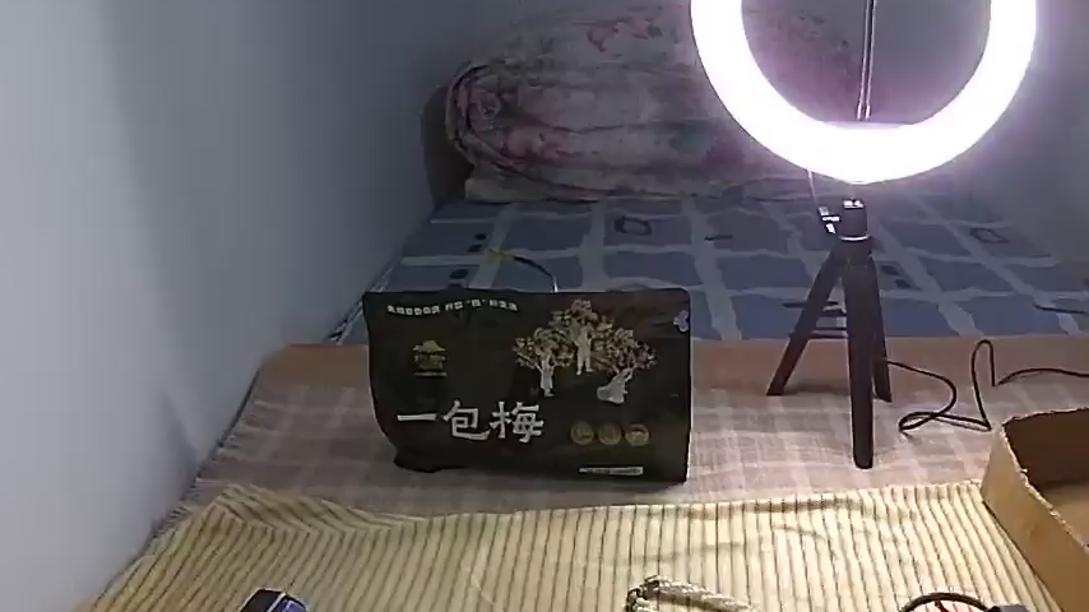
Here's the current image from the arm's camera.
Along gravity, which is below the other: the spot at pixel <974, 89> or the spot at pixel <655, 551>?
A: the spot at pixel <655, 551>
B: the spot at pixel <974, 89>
A
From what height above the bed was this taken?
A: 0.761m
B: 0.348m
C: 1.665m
B
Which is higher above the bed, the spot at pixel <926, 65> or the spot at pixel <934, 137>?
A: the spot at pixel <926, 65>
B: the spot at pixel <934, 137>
A
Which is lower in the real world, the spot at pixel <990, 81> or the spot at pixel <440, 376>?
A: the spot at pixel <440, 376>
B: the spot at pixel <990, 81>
A
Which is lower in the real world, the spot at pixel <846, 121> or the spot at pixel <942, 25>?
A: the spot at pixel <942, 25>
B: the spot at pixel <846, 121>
B
